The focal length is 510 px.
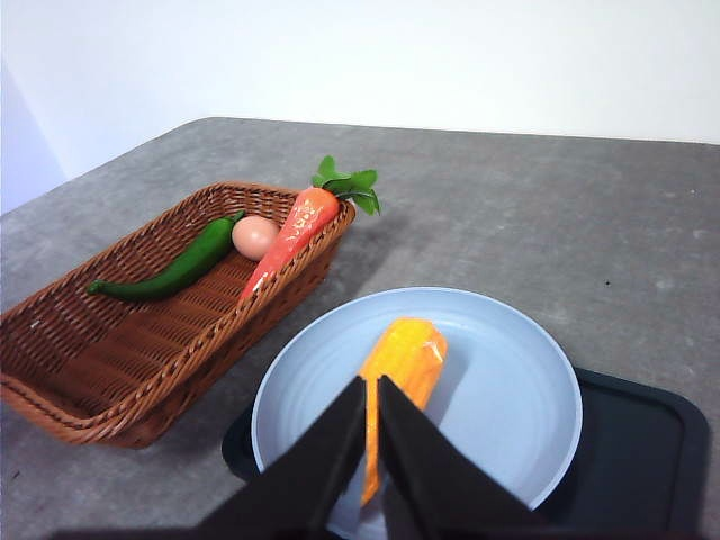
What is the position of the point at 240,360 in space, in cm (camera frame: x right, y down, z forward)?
(-10.5, 7.5, 41.2)

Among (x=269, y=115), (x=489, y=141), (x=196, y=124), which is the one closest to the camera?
(x=489, y=141)

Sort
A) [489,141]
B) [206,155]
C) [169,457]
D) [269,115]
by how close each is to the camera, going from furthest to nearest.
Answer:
1. [269,115]
2. [206,155]
3. [489,141]
4. [169,457]

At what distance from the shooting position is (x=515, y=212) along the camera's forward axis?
0.53 meters

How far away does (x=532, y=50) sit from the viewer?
0.63 m

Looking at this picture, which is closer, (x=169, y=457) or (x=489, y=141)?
(x=169, y=457)

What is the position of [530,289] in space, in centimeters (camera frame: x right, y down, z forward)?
(13.6, 1.8, 42.7)

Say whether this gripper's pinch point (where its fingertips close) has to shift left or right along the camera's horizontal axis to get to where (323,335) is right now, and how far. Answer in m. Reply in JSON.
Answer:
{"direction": "left", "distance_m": 0.035}

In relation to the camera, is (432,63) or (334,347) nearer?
(334,347)

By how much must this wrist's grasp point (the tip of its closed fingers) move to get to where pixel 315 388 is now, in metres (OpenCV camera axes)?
(-0.038, 0.055, 0.232)

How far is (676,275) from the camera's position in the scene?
410 mm

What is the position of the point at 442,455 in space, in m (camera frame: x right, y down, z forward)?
(0.012, 0.030, 0.083)

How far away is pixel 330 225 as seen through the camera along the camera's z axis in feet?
1.46

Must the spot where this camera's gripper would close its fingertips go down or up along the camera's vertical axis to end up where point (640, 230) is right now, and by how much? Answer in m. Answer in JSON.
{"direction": "up", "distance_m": 0.065}

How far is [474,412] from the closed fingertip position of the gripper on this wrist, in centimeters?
22.1

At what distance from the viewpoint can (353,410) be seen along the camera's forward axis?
10.0cm

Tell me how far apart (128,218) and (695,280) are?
0.65 m

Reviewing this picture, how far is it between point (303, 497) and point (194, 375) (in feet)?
1.01

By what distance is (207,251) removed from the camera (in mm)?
493

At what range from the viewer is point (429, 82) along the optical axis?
0.73 m

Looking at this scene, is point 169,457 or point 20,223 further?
point 20,223

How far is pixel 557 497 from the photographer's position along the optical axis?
10.85 inches

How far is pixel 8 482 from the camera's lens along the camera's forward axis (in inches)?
13.63

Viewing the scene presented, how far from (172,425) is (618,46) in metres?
0.60

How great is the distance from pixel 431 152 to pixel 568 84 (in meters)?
0.19

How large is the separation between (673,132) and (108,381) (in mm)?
644

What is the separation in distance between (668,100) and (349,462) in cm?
64.0
